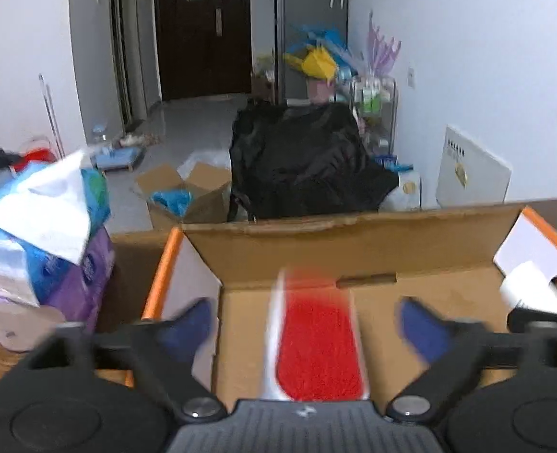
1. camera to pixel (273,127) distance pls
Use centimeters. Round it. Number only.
132
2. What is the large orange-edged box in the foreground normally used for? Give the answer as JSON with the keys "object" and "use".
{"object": "box", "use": "holding or storing items"}
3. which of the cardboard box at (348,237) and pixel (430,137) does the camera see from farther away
pixel (430,137)
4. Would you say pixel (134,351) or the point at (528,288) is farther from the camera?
point at (528,288)
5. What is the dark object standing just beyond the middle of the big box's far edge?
A black plastic bag
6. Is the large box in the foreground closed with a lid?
No, it is open
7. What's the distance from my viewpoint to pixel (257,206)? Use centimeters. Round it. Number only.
116
